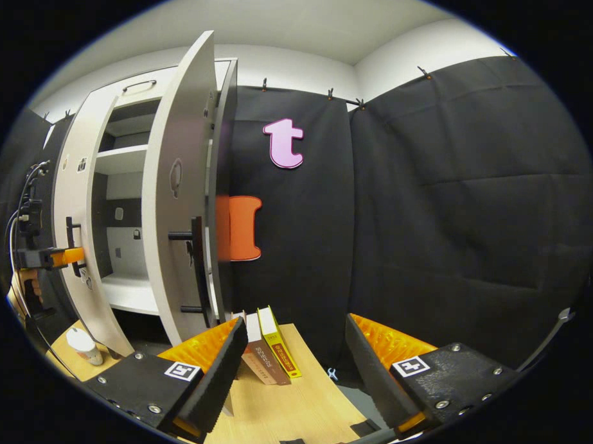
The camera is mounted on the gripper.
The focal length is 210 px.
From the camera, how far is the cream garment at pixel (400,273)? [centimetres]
I can't answer that: there isn't a cream garment in the photo.
